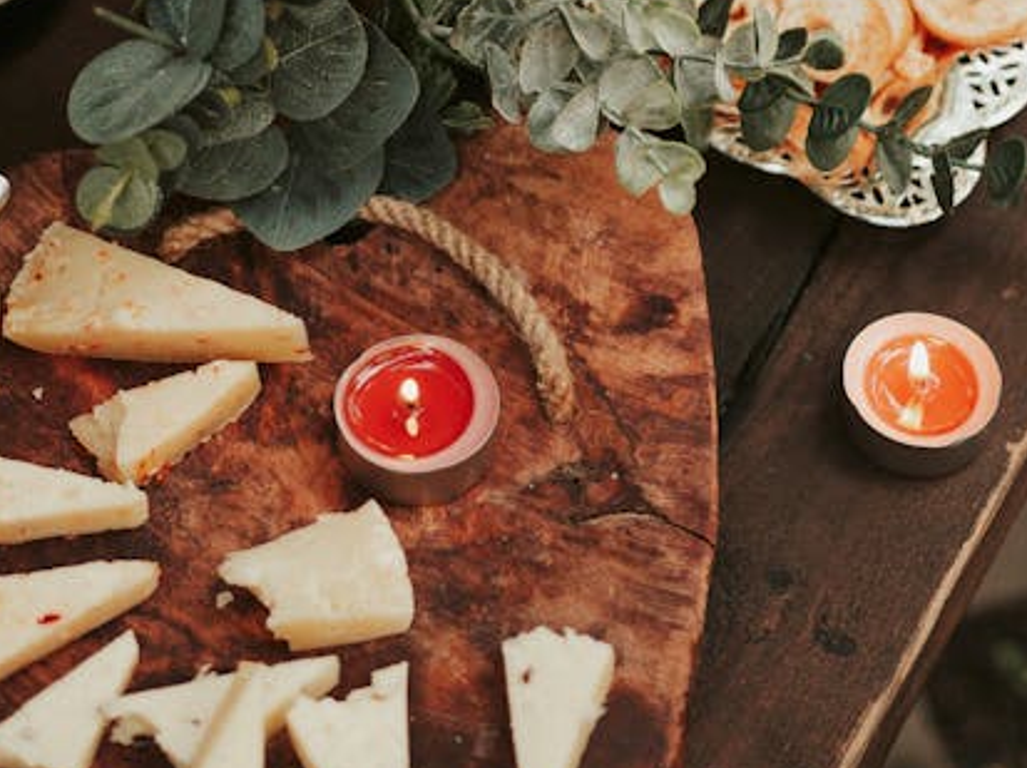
<question>What's the z-distance of the pale yellow cheese slice near (138, 306) from the camera?</question>
<answer>It's 75.1 cm away.</answer>
<question>Range to the tealight candle near (921, 391)?</question>
<answer>Roughly 78.3 cm.</answer>
<question>More than 200 cm between the camera and point (816, 451)? Write 1 for yes and 0 for no.</question>
<answer>0</answer>
<question>How far into the scene is point (68, 294), counting from the camera?</question>
<answer>Point (68, 294) sits about 75.3 cm away.</answer>
